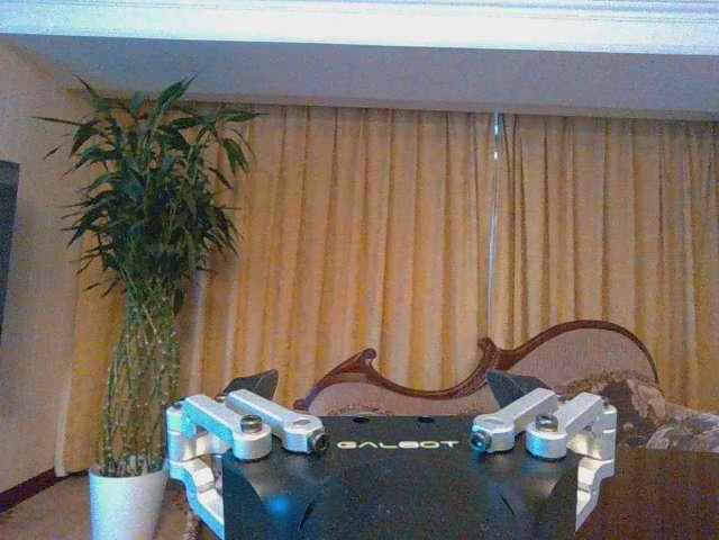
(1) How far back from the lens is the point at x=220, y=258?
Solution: About 2700 mm from the camera.
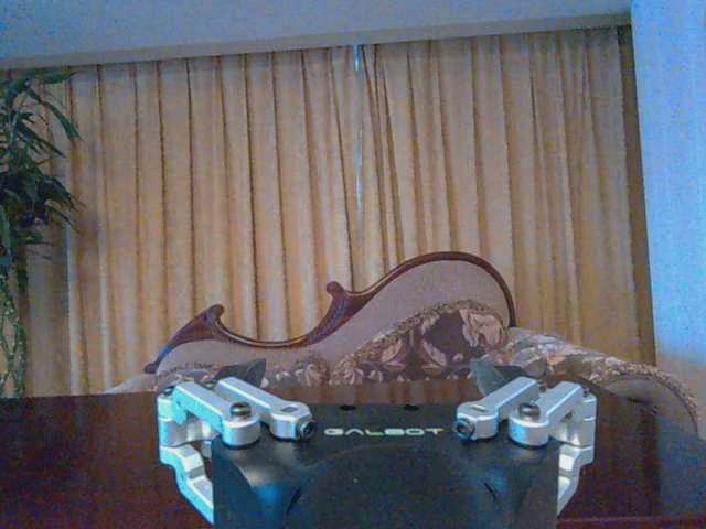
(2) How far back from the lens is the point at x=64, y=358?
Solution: About 2559 mm from the camera.
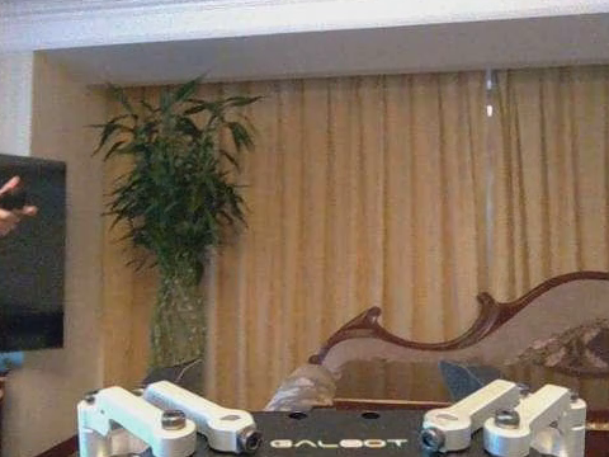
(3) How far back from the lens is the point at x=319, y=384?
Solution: About 2140 mm from the camera.
